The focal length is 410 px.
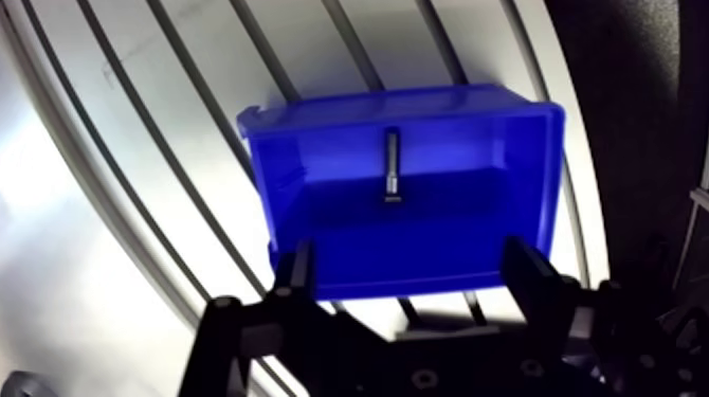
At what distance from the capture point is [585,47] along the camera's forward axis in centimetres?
106.9

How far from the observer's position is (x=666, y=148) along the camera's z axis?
1207 mm

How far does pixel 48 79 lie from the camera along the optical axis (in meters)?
0.242

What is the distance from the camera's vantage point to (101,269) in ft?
0.982

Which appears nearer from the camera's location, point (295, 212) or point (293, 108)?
point (293, 108)

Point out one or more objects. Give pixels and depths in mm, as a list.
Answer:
- blue bin [315, 179]: 271 mm

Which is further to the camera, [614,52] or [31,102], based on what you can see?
[614,52]

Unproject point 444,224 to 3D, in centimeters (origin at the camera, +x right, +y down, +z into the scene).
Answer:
(5.7, 1.7, 25.4)

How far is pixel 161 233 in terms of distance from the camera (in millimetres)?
302

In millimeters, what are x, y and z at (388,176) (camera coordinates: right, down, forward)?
(22, -14, 255)

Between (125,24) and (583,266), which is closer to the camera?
(125,24)

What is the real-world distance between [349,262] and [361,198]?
49 millimetres

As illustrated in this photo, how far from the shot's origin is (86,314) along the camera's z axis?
327mm

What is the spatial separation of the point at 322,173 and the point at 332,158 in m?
0.013

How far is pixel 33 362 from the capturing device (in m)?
0.378

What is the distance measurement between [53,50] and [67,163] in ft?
0.302

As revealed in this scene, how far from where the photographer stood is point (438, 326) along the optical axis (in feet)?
1.069

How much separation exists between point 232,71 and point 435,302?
0.230 m
